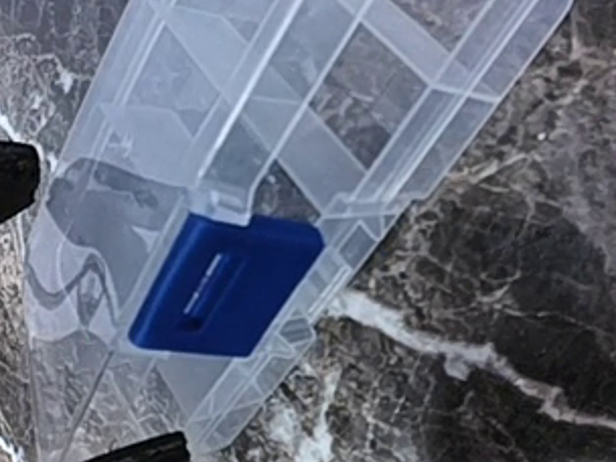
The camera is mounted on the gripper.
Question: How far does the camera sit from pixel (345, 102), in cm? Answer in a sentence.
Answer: The estimated depth of pixel (345, 102) from the camera is 11.9 centimeters.

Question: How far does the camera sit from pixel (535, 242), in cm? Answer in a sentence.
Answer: The estimated depth of pixel (535, 242) from the camera is 9.9 centimeters.

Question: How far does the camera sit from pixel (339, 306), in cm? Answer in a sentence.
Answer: The estimated depth of pixel (339, 306) from the camera is 12.4 centimeters.

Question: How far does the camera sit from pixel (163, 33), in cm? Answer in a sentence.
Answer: The estimated depth of pixel (163, 33) from the camera is 15.1 centimeters.

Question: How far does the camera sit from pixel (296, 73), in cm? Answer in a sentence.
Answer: The estimated depth of pixel (296, 73) from the camera is 12.5 centimeters.

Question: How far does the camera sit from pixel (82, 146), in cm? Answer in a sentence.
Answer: The estimated depth of pixel (82, 146) from the camera is 17.8 centimeters.

